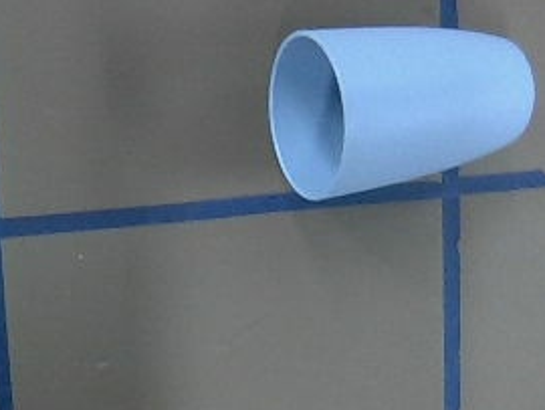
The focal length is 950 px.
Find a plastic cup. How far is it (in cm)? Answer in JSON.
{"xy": [372, 106], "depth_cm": 40.6}
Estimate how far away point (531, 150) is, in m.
0.506
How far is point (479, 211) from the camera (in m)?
0.505
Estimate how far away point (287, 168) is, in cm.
45.9
